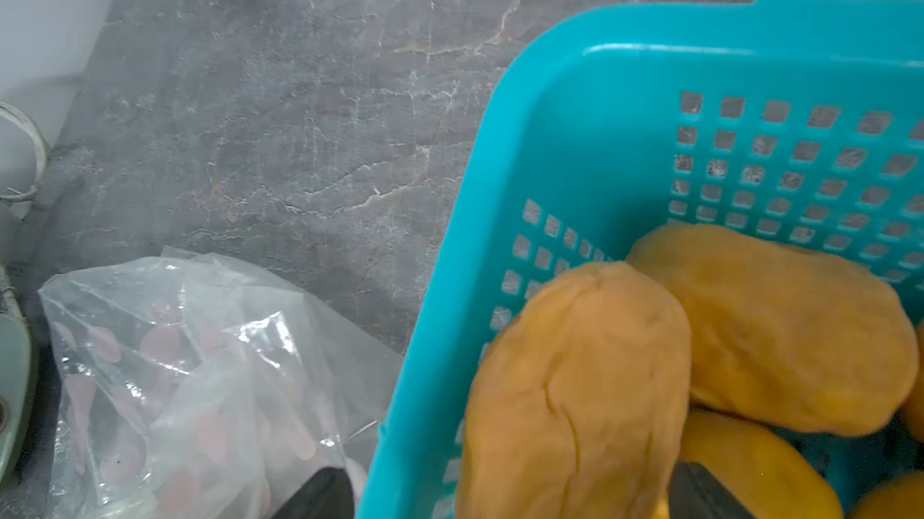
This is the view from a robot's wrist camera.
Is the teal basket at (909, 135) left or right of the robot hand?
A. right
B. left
A
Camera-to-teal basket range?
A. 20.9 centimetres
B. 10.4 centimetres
B
